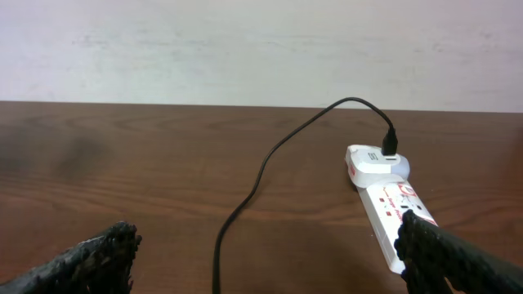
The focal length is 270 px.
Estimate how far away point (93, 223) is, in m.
0.316
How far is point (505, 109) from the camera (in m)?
0.595
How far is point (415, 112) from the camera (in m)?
0.597
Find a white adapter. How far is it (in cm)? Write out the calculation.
Position in the image: (378, 171)
Edge pixels: (367, 213), (414, 192)
Size in the image = sqrt((414 - 367)^2 + (213 - 192)^2) = 51 px
Physical size ≈ 6.6 cm
Depth = focal length * physical size / size in the image = 270 * 6.6 / 51 = 34.9 cm
